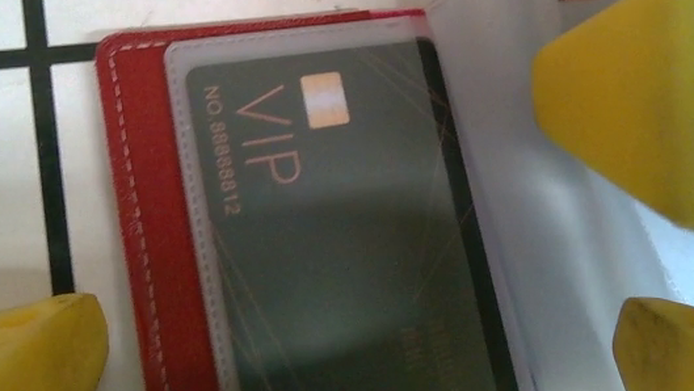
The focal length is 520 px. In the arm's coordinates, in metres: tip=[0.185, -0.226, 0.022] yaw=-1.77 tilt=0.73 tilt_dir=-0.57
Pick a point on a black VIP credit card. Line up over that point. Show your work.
Black VIP credit card: pixel (365, 323)
Spot straight below the gripper: (352, 318)
Error right in the picture ≈ 0.002 m
Error up in the picture ≈ -0.002 m
Picture right, in the arm's axes = (cos(yaw), sin(yaw)) = (cos(-1.77), sin(-1.77)) = (-0.198, -0.980)
Picture up, in the arm's axes = (-sin(yaw), cos(yaw)) = (0.980, -0.198)
Move = error right × picture right + error up × picture up = 0.002 × (-0.198, -0.980) + (-0.002) × (0.980, -0.198) = (-0.002, -0.002) m
Goal = tip + move = (0.185, -0.226) + (-0.002, -0.002) = (0.183, -0.228) m
Distance to move = √((-0.002)² + (-0.002)²) = 0.003 m
Lined up before the move (within 0.02 m)? 0.003 < 0.02, so yes
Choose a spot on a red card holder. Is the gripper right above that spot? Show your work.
Red card holder: pixel (176, 353)
Spot straight below the gripper: (352, 318)
Error right in the picture ≈ -0.033 m
Error up in the picture ≈ -0.006 m
Picture right, in the arm's axes = (cos(yaw), sin(yaw)) = (cos(-1.77), sin(-1.77)) = (-0.198, -0.980)
Picture up, in the arm's axes = (-sin(yaw), cos(yaw)) = (0.980, -0.198)
Move = error right × picture right + error up × picture up = -0.033 × (-0.198, -0.980) + (-0.006) × (0.980, -0.198) = (0.001, 0.034) m
Goal = tip + move = (0.185, -0.226) + (0.001, 0.034) = (0.186, -0.192) m
Distance to move = √(0.001² + 0.034²) = 0.034 m
Lined up (within 0.02 m)? 0.034 ≥ 0.02, so no
